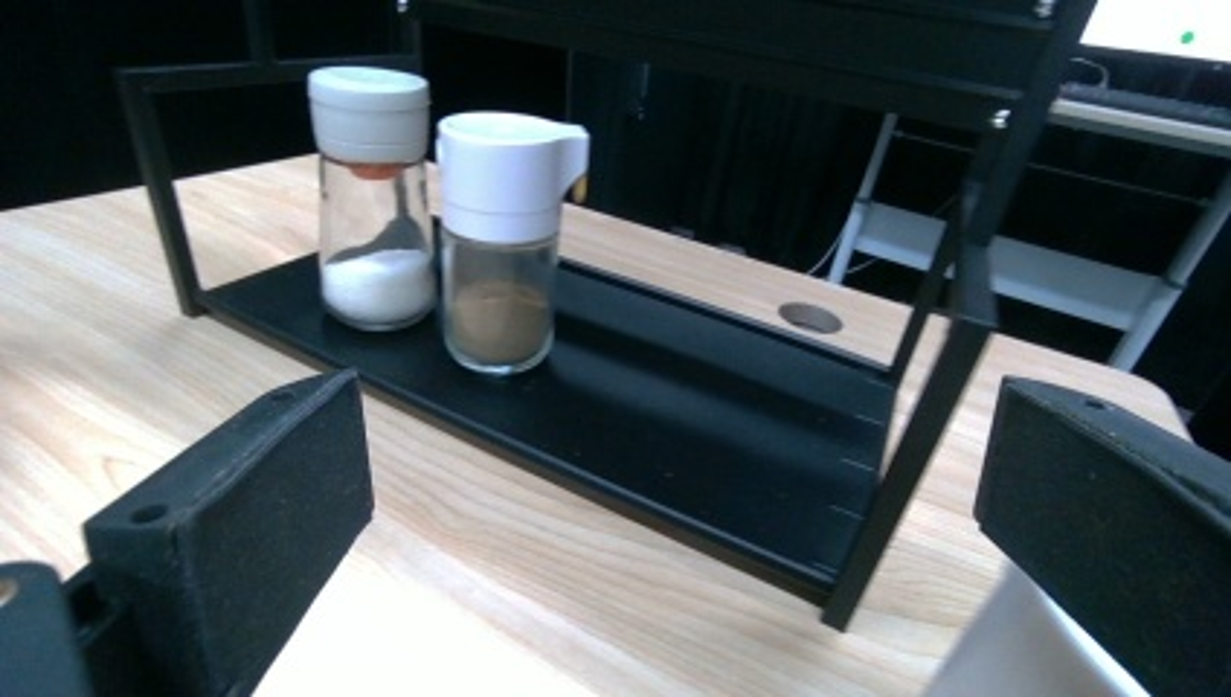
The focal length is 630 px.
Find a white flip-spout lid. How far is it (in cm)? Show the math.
Pixel: (509, 155)
Edge pixels: (442, 178), (576, 178)
Apparent size = 576 - 442 = 134 px
Real size: about 6.2 cm
Depth = focal length * real size / apparent size = 630 * 6.2 / 134 = 29.1 cm
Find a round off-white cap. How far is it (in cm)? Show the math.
Pixel: (370, 103)
Edge pixels: (312, 114), (428, 114)
Apparent size = 428 - 312 = 116 px
Real size: about 5.5 cm
Depth = focal length * real size / apparent size = 630 * 5.5 / 116 = 29.9 cm
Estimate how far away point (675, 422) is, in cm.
32.9
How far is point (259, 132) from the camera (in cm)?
96.8
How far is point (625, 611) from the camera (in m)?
0.240
